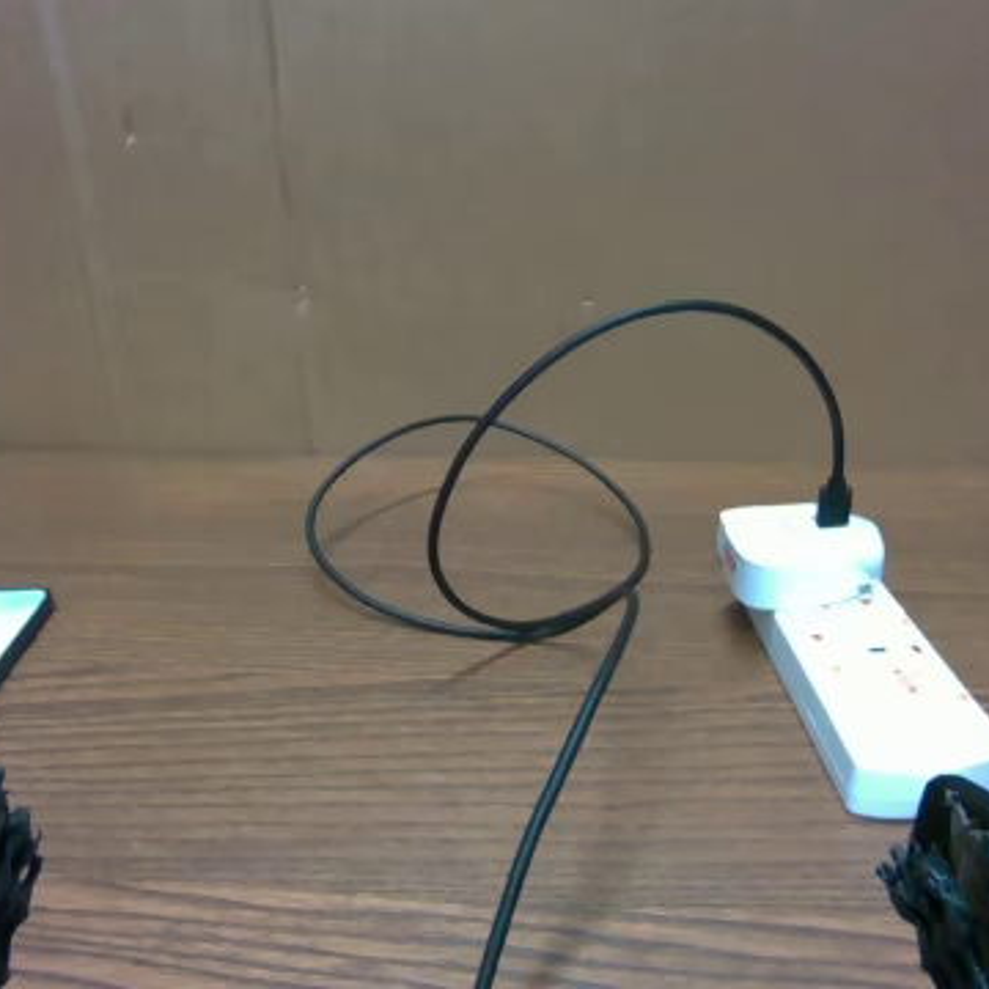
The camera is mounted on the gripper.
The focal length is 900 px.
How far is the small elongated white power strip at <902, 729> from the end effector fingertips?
around 293 mm
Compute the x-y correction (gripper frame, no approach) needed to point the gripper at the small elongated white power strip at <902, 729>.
158 mm right and 150 mm down
